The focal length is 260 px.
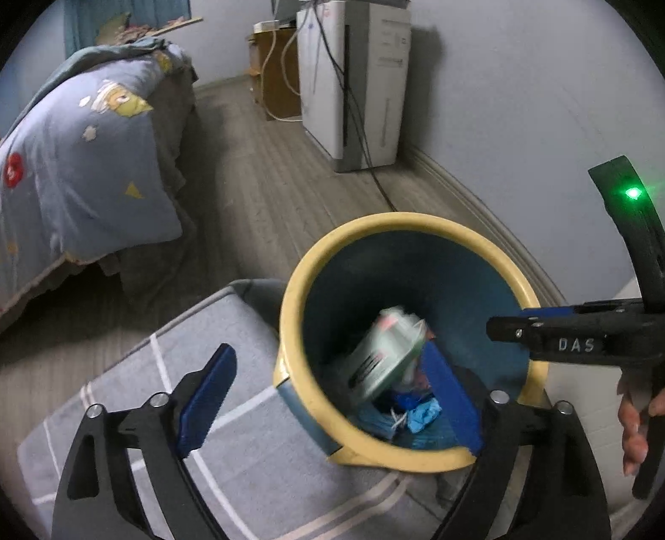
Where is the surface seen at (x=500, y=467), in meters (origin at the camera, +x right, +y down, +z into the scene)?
(0.042, 0.048, 0.040)

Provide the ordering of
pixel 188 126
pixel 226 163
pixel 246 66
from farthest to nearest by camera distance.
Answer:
pixel 246 66 > pixel 188 126 > pixel 226 163

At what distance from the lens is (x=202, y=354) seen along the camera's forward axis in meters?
0.215

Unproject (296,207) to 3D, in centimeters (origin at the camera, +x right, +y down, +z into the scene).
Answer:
(-9.9, -17.4, 70.3)

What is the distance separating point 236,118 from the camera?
48.27 inches

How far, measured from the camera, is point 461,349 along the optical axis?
34.6 cm

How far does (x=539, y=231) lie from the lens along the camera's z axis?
0.457m

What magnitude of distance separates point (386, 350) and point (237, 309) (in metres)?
0.190

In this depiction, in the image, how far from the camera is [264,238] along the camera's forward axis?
2.064 feet

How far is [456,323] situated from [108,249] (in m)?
0.600

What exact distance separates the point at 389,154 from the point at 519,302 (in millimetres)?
733

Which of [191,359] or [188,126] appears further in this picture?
[188,126]

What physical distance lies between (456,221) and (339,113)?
45.9 cm

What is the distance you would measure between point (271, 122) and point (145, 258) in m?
0.992

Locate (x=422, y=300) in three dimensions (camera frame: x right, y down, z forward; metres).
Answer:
(0.133, 0.044, 0.368)

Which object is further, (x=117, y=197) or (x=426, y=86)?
(x=426, y=86)

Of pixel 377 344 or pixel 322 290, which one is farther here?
pixel 377 344

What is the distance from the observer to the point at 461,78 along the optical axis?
482mm

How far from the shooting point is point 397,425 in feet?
1.064

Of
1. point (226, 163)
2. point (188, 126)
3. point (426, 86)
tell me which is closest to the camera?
point (426, 86)

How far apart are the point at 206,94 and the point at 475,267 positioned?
8.790 ft

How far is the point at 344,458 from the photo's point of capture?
0.474 feet

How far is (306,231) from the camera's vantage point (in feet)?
2.112
